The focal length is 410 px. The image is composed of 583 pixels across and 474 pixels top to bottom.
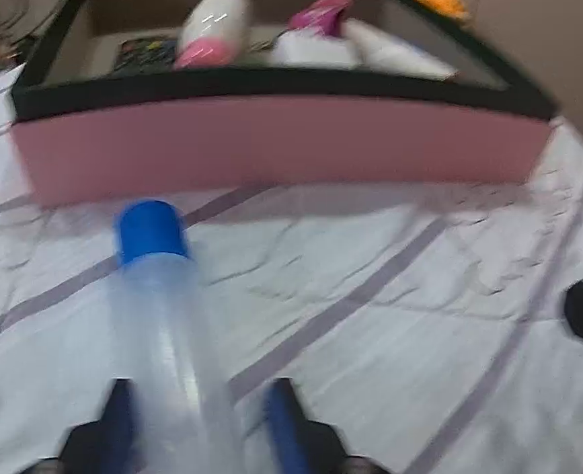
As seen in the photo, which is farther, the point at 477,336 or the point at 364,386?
the point at 477,336

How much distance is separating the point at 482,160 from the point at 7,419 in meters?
0.245

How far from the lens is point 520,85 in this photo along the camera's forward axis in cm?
22.5

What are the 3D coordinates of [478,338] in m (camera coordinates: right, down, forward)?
(0.076, 0.037, 0.149)

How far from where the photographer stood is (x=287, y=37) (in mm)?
186

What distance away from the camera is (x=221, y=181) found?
0.179m

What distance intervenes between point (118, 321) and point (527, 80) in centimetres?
26.4

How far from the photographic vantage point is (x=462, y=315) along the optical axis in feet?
0.510

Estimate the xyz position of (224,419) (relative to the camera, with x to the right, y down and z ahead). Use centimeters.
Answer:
(-1.7, 4.9, 10.3)

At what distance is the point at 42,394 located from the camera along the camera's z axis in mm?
104

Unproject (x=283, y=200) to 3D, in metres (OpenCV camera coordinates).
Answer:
(-0.003, -0.016, 0.182)

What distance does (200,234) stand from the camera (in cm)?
16.1

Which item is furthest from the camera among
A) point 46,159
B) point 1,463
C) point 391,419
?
point 46,159

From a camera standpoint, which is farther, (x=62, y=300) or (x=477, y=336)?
(x=477, y=336)

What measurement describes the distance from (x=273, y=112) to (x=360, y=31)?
0.413 feet

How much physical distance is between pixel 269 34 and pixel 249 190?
20.3 centimetres

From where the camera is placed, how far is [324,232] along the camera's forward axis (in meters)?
0.173

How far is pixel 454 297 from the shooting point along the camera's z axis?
16.2cm

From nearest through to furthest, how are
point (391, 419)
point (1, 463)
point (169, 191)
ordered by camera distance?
1. point (1, 463)
2. point (391, 419)
3. point (169, 191)

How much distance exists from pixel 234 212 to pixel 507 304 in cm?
12.6

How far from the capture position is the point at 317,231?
0.173 metres

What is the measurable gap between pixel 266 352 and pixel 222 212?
6.5 centimetres
